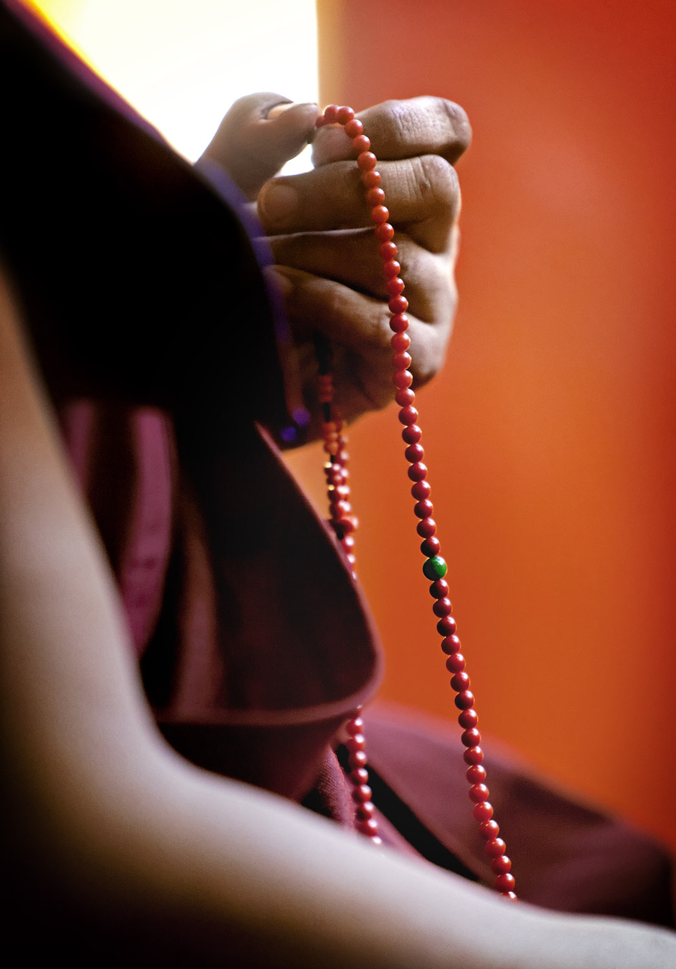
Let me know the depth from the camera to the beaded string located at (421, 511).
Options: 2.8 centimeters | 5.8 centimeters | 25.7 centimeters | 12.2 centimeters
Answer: 25.7 centimeters
